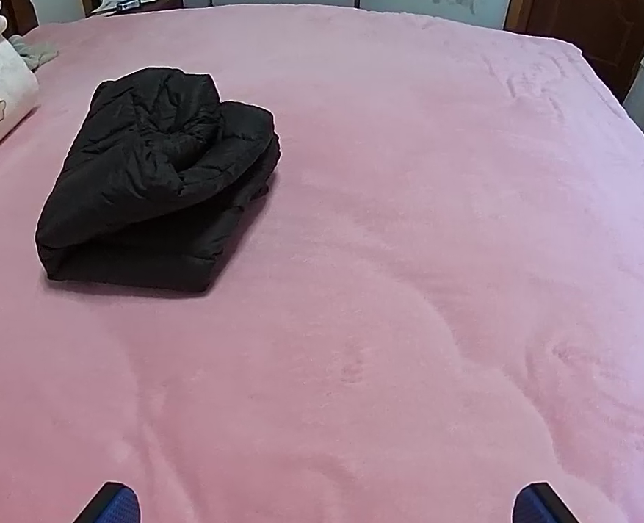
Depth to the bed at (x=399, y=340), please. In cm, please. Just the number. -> 37.8
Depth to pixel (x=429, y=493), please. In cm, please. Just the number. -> 28.9
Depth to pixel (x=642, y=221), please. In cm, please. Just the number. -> 53.9
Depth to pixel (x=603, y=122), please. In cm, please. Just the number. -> 75.8
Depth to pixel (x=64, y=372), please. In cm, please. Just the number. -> 33.6
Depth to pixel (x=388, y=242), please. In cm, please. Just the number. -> 45.9
